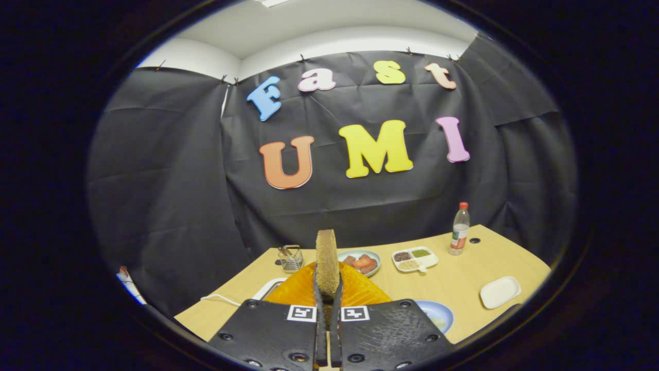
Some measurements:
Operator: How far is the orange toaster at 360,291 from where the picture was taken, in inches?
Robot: The orange toaster at 360,291 sits about 3.3 in away.
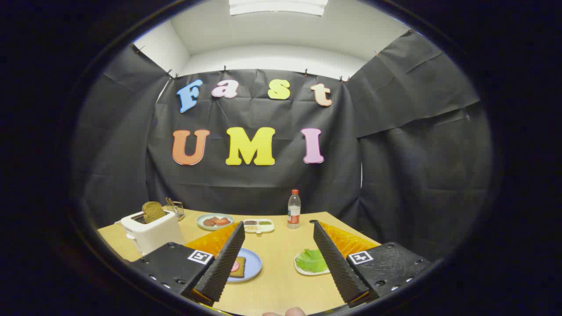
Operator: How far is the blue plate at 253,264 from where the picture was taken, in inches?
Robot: The blue plate at 253,264 sits about 12.0 in away.
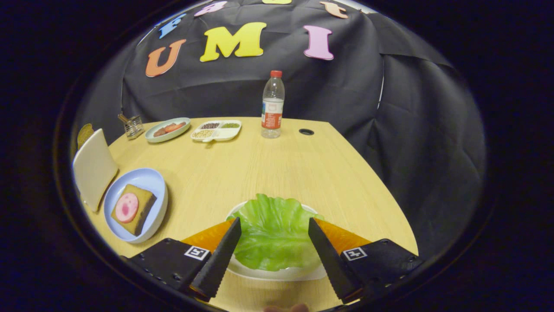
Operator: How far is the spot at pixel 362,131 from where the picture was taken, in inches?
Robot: The spot at pixel 362,131 sits about 30.8 in away.
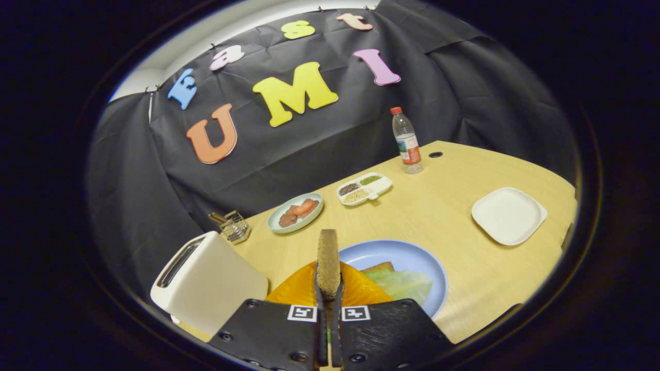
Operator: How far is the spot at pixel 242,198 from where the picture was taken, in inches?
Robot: The spot at pixel 242,198 sits about 30.6 in away.
